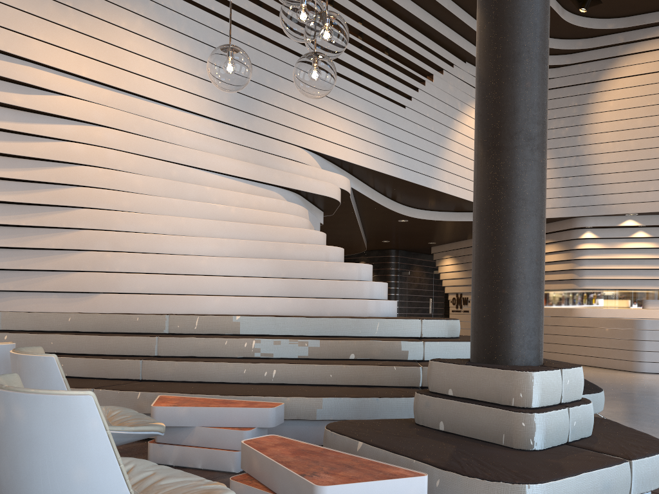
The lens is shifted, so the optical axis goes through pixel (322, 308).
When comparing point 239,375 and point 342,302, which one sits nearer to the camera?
point 239,375

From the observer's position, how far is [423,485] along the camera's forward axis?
2106 mm

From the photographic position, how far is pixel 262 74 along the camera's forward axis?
622 centimetres

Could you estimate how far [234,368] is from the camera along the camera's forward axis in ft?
14.6

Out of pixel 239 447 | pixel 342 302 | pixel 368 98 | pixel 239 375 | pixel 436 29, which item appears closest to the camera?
pixel 239 447

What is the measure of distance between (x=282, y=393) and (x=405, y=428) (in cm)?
125

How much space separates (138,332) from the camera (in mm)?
4836

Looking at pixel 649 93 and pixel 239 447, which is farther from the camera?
pixel 649 93

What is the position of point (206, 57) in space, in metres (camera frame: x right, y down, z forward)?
(-1.16, -2.50, 5.66)

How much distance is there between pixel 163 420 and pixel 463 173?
7.56 metres

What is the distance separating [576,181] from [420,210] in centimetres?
277

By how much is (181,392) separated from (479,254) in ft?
7.48

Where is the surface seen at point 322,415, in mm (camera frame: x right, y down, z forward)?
(-1, 742, 3939)

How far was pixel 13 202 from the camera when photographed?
15.3 ft

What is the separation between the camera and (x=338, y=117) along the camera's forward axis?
7168mm

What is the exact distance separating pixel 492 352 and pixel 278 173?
4.04 meters

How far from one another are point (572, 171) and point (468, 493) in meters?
9.36

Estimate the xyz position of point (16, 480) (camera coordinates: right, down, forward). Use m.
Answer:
(-0.81, 0.45, 1.49)

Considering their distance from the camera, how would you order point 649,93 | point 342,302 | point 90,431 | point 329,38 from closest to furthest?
point 90,431 < point 329,38 < point 342,302 < point 649,93

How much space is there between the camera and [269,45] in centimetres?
629

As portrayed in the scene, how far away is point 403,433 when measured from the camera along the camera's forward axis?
2.88 m

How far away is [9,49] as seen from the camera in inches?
170

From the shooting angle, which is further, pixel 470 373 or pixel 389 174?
pixel 389 174
